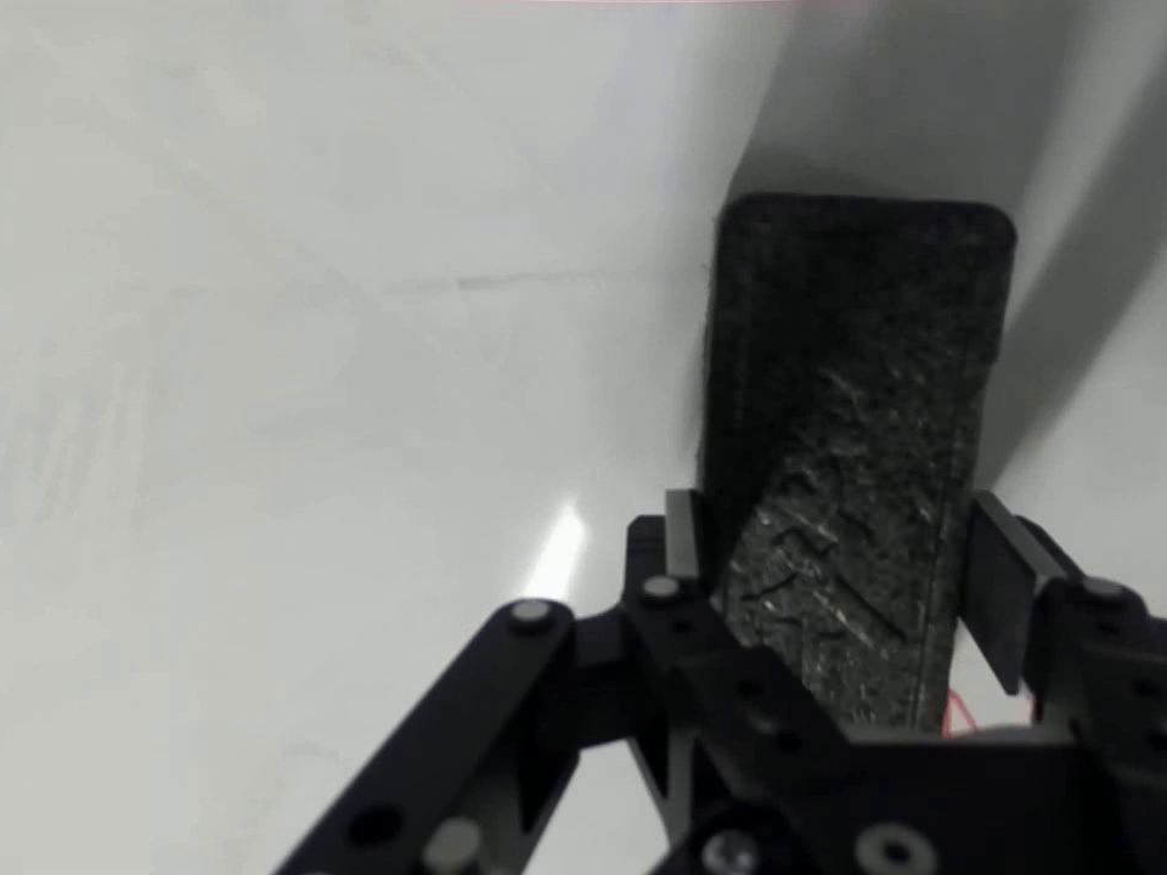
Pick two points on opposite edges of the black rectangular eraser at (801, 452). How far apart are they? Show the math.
Physical size ≈ 4.9 cm
Edge pixels: (702, 441), (972, 471)
Size in the image = √((972 − 702)² + (471 − 441)²) = 272 px
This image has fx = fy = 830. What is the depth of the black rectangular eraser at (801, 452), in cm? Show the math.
Depth = focal length × physical size ÷ size in the image = 830 × 4.9 ÷ 272 = 15.0 cm
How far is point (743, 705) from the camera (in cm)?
9.3
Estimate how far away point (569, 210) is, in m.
0.167
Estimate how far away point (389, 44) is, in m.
0.158
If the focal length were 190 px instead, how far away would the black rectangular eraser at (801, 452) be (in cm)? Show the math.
Depth = focal length × physical size ÷ size in the image = 190 × 4.9 ÷ 272 = 3.4 cm
